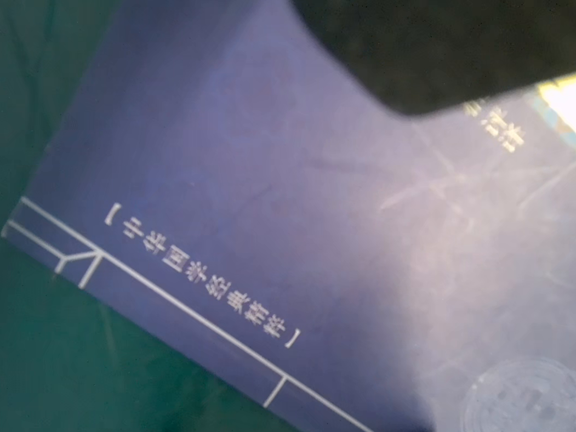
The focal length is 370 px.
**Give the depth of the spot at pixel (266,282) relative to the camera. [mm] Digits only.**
87

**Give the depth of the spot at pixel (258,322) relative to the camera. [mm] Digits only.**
89

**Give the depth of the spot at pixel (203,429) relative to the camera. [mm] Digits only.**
96

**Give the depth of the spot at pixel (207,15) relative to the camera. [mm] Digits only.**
76

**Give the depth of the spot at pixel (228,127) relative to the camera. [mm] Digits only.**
79

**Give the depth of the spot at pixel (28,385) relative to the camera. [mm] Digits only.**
91

